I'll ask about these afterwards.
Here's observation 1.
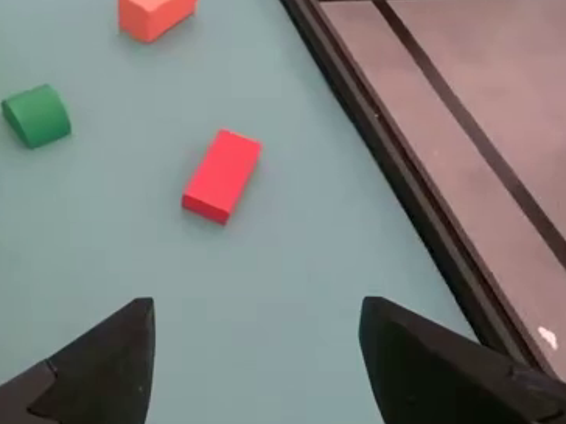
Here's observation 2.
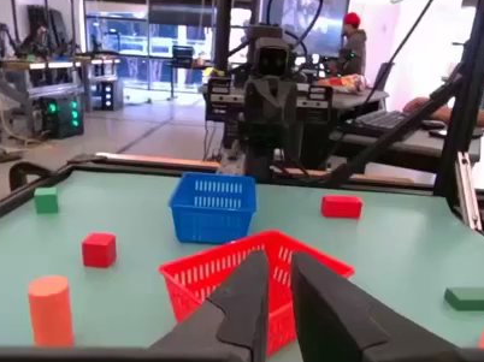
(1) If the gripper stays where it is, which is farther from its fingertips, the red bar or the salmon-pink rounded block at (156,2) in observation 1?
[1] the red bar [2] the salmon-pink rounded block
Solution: 2
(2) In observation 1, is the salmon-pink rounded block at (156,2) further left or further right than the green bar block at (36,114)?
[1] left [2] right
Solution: 2
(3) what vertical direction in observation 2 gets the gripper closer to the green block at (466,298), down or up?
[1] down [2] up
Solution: 1
